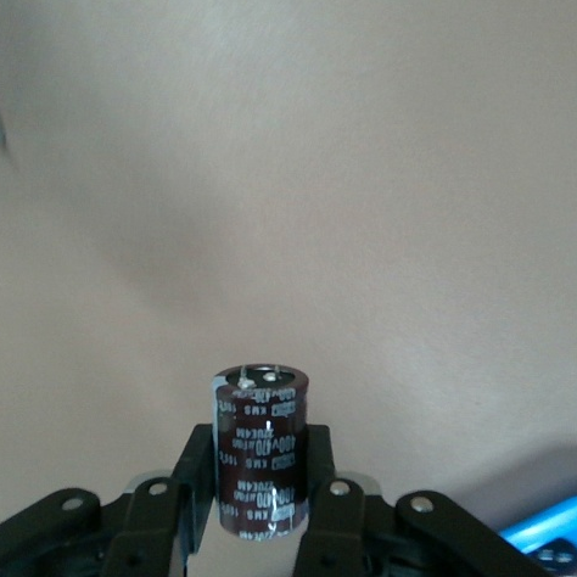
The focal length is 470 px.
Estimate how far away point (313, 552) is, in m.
0.088
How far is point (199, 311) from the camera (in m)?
0.263
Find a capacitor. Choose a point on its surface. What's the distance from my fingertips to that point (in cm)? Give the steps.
Where the fingertips would meet: pixel (260, 468), depth ≈ 16.4 cm
Capacitor: pixel (259, 425), depth ≈ 13.4 cm
Forward = object depth - fingertip depth = 13.4 - 16.4 = -3.0 cm
Right of the fingertips ≈ 0.2 cm
Down from the fingertips ≈ -2.4 cm
Straight-line distance = √(forward² + right² + down²) = √((-3.0)² + 0.2² + (-2.4)²) = 3.8 cm
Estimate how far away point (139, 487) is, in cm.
11.9
